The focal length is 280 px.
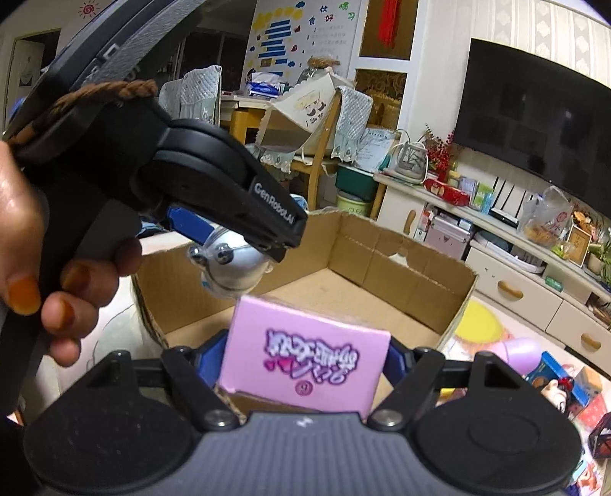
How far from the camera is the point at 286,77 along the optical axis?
1.933m

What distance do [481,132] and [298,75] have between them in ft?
4.748

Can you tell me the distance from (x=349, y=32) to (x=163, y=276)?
2.080 m

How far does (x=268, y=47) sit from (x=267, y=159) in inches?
54.75

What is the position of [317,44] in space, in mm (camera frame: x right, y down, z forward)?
(89, -1670, 1647)

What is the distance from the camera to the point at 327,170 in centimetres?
158.2

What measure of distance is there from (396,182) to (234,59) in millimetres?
3640

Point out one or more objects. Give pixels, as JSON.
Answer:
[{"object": "pink carton", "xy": [306, 364]}]

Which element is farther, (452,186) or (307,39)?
(307,39)

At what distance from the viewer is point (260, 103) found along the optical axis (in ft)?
4.261

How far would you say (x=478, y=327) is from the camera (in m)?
0.355

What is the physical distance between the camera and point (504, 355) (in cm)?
19.6

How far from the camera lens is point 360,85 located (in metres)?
1.563

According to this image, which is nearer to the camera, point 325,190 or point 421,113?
point 421,113

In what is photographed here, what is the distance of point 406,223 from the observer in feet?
4.374

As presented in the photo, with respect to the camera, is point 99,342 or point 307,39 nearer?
point 99,342

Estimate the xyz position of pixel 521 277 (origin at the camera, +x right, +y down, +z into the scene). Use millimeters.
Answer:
(926, 43, 962)

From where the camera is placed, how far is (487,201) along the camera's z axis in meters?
1.157
